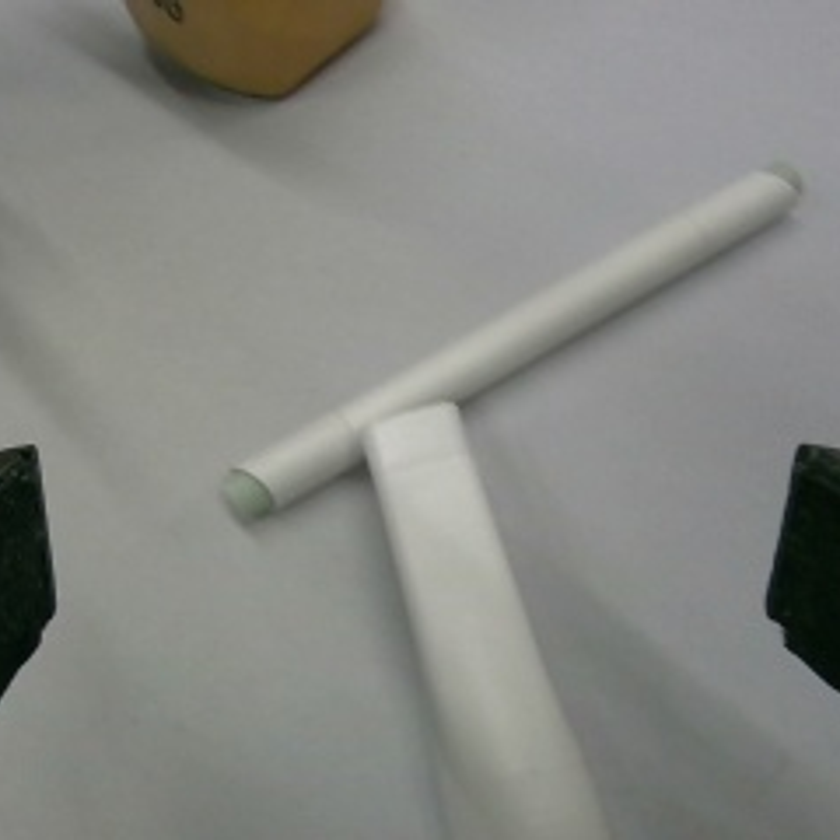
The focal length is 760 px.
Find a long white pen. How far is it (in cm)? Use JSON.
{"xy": [554, 316], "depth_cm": 16.3}
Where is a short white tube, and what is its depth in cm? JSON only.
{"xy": [512, 768], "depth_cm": 11.3}
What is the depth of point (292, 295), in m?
0.19
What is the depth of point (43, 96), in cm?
24.4
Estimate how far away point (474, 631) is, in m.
0.12
